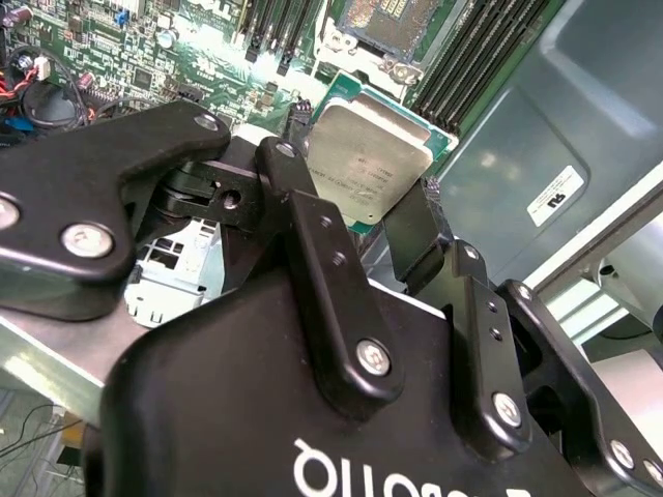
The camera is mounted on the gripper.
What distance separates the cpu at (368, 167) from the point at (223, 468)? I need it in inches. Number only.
4.6
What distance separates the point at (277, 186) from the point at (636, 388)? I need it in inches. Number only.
12.0
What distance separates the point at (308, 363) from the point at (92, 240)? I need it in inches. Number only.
1.5
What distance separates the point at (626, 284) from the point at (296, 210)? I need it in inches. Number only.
14.8
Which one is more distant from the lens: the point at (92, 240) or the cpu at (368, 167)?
cpu at (368, 167)
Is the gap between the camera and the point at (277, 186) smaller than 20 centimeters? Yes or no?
yes
